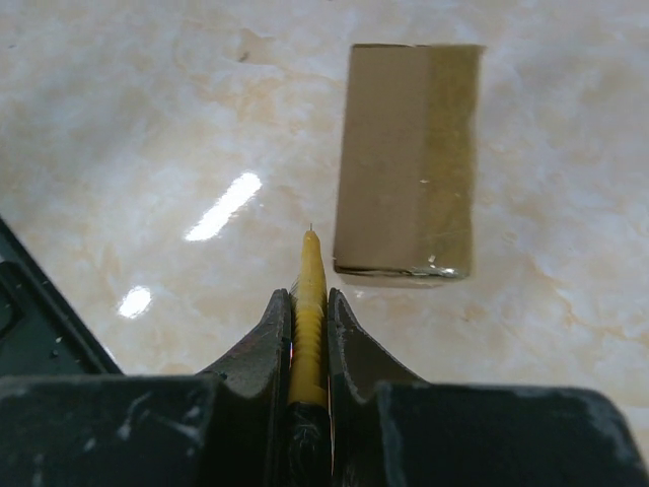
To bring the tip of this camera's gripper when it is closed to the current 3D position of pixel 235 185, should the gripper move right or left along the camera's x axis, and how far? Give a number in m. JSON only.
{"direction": "left", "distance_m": 0.063}

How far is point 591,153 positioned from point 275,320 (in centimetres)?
26.8

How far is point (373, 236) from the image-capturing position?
0.589 ft

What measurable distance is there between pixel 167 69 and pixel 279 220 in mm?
162

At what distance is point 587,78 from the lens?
0.28m

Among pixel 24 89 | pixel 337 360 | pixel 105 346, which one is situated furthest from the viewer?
pixel 24 89

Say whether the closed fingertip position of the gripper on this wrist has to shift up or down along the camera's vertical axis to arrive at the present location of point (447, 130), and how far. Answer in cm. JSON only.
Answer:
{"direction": "up", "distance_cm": 7.3}

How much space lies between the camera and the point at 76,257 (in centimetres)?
30.9

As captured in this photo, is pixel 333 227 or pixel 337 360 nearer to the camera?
pixel 337 360

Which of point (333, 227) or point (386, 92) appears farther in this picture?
point (333, 227)

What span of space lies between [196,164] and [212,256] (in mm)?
74

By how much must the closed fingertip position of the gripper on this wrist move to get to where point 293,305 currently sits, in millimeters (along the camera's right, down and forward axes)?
(-6, -1, -22)

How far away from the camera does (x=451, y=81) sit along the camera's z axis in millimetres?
183

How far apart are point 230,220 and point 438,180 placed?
6.71 inches

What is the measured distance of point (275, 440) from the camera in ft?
0.23

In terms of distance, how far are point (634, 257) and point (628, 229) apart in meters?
0.02

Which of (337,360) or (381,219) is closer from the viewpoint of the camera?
(337,360)

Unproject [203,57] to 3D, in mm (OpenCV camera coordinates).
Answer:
(-99, -154, 321)

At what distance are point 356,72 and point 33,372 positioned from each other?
0.31 m

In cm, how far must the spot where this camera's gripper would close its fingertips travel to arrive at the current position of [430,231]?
6.3

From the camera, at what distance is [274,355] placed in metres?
0.09

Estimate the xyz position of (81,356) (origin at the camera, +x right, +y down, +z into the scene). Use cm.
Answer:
(-18.2, 8.2, 29.5)

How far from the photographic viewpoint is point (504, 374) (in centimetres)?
25.7

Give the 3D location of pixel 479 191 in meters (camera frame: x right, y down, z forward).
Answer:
(0.108, -0.039, 0.277)

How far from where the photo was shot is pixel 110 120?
1.063 feet

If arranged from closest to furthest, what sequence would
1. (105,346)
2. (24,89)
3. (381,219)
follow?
(381,219)
(105,346)
(24,89)

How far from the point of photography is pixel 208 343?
0.937ft
